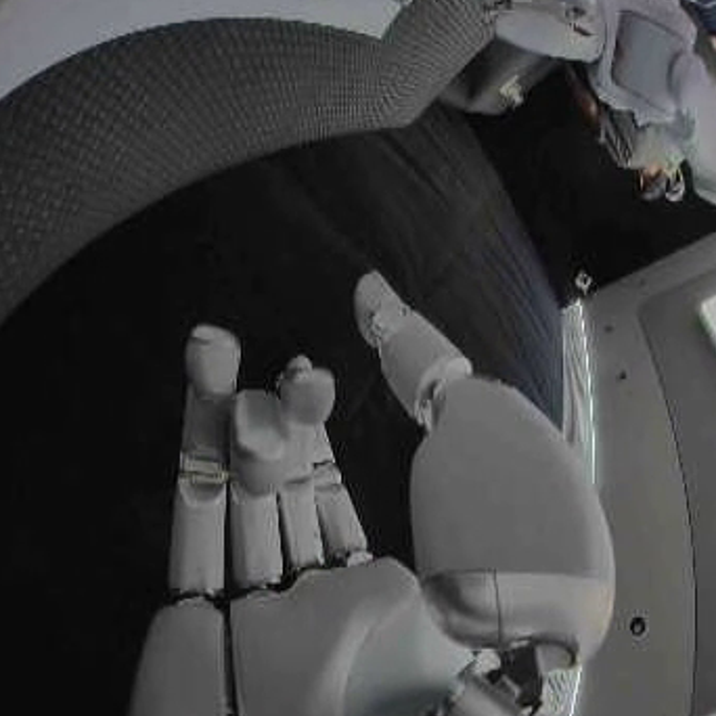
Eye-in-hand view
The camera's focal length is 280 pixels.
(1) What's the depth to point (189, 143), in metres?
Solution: ~0.22 metres.
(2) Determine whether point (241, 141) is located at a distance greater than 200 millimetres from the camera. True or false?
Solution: True.
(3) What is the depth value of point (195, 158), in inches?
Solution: ~10 inches.
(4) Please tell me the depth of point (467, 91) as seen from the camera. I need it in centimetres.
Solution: ~113 centimetres.
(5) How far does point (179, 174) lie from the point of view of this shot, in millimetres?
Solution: ~246 millimetres.
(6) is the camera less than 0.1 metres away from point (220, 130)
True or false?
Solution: False.
